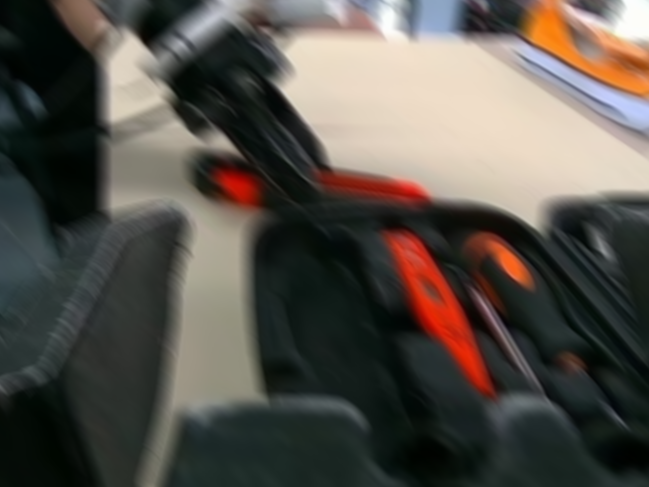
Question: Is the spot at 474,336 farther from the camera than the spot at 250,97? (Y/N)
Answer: N

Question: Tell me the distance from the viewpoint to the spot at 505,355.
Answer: 265 millimeters

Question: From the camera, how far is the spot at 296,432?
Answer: 50 millimeters

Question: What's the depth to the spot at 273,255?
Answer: 305 millimeters

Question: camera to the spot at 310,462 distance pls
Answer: 48 millimeters

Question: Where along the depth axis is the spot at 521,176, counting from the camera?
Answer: 448 millimeters

